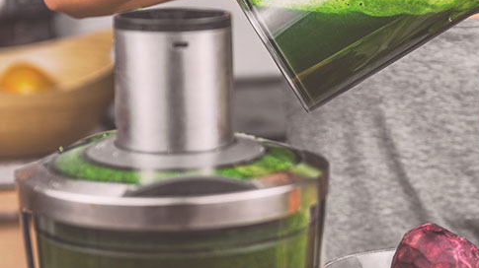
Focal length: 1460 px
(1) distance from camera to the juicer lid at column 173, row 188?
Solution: Looks like 0.976 m.
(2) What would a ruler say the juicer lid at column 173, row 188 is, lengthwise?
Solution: I make the juicer lid at column 173, row 188 about 0.206 m.
